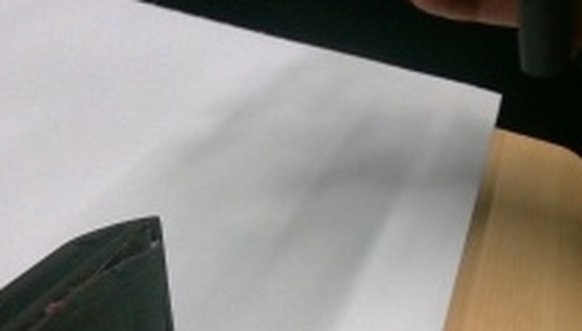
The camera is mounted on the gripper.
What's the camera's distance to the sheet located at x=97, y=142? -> It's roughly 0.337 meters from the lens.
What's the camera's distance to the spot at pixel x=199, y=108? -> It's roughly 0.374 meters from the lens.
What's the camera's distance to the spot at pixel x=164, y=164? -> It's roughly 0.323 meters from the lens.
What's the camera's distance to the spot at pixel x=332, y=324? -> It's roughly 0.237 meters from the lens.
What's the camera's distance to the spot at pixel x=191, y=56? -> It's roughly 0.433 meters from the lens.
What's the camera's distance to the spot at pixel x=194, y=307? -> It's roughly 0.241 meters from the lens.
